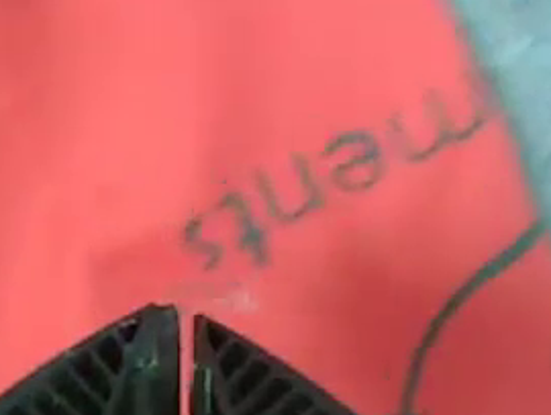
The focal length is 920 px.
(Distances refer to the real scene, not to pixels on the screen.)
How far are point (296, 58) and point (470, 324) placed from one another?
0.233 feet

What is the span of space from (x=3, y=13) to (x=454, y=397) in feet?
0.42

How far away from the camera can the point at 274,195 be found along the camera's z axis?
0.644 ft

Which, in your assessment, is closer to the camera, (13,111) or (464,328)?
(13,111)

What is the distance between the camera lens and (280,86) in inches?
7.59

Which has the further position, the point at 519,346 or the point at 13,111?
the point at 519,346

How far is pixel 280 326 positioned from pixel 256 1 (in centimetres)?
7.0

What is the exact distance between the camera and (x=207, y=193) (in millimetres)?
193

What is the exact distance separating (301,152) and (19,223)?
61 mm

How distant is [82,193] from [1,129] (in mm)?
21

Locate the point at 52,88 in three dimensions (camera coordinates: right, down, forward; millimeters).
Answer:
(-46, -24, 187)

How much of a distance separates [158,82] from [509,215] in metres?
0.08

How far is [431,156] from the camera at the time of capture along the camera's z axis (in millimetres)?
200

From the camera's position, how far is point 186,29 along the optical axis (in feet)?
0.62

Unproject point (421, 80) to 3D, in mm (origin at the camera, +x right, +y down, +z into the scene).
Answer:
(31, -27, 198)

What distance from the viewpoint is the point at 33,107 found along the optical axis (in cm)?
18.7

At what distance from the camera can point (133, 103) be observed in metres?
0.19

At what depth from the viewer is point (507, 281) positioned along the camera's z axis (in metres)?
0.21

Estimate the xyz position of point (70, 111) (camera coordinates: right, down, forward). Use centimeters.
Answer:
(-4.2, -2.0, 18.8)

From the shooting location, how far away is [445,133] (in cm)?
20.1
